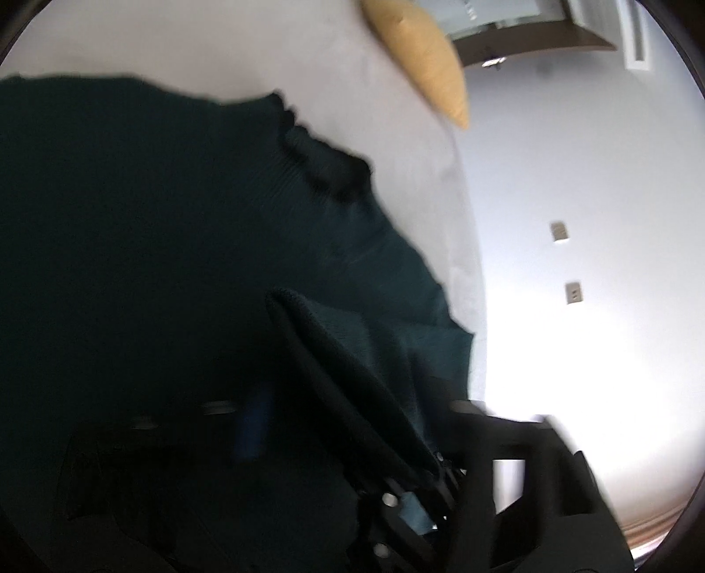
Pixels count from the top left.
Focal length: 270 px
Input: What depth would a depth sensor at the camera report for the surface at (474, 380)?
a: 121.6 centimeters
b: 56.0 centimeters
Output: b
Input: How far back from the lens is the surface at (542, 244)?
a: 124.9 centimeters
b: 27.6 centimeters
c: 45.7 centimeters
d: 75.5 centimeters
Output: a
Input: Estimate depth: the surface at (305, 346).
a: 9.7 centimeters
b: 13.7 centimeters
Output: a
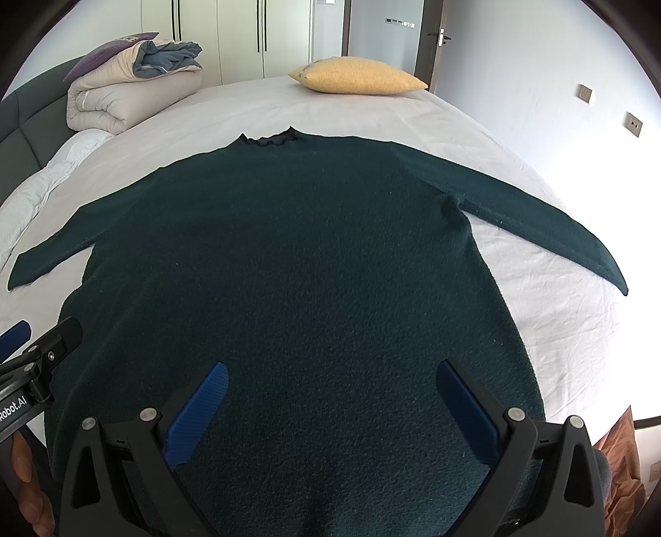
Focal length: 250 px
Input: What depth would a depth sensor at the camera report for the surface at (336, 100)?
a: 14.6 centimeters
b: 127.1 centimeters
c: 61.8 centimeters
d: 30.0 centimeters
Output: c
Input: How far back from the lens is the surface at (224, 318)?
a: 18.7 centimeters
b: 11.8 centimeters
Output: a
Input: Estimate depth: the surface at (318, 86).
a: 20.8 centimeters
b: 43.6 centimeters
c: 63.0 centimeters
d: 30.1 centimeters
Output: c
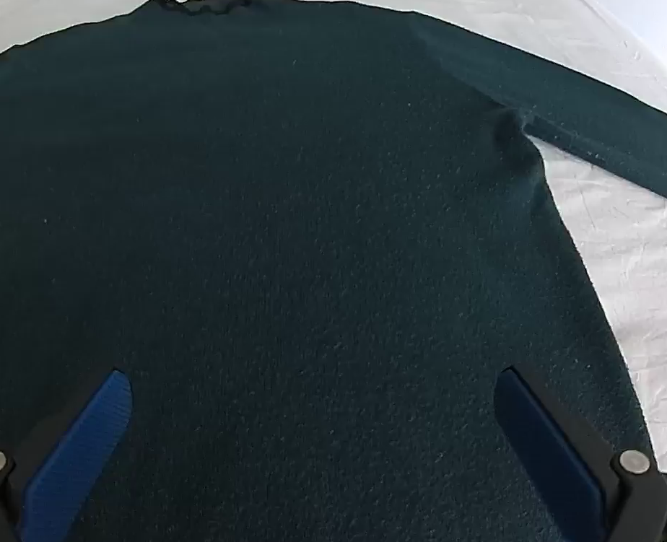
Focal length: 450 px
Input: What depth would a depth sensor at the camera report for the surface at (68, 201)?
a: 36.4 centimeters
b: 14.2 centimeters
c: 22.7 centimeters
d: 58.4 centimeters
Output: c
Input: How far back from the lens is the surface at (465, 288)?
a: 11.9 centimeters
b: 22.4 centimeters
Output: b
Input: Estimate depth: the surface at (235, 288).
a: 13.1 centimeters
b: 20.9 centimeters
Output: b
